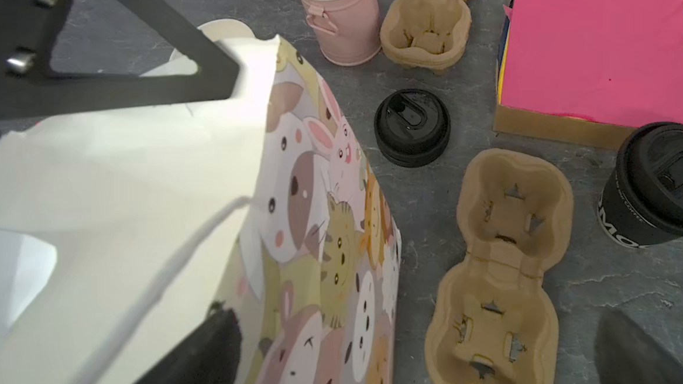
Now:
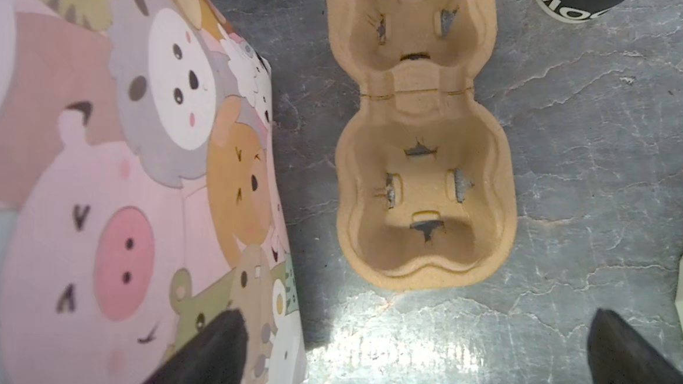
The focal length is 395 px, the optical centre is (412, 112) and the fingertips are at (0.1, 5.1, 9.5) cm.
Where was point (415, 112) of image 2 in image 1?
[499, 278]
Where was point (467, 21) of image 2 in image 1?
[549, 230]
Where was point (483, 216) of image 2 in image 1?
[526, 378]
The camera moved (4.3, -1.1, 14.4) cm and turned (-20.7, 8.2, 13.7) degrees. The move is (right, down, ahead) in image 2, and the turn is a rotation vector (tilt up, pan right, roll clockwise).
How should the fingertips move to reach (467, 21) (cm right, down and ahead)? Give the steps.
In image 1: (549, 230)
Lens distortion: small, but non-square pixels can throw off triangulation
Estimated depth ≈ 25.8 cm
Right of the camera ≈ 3.6 cm
Down from the camera ≈ -5.5 cm
Offset = (right, down, depth) - fingertips = (3.6, -5.5, 25.8) - (0.1, 5.1, 9.5) = (3.5, -10.6, 16.3) cm
Between the fingers? no
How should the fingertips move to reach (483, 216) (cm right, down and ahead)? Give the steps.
In image 1: (526, 378)
Lens distortion: small, but non-square pixels can throw off triangulation
Estimated depth ≈ 24.7 cm
Right of the camera ≈ 4.4 cm
Down from the camera ≈ 6.1 cm
Offset = (right, down, depth) - fingertips = (4.4, 6.1, 24.7) - (0.1, 5.1, 9.5) = (4.3, 1.0, 15.2) cm
Between the fingers? no
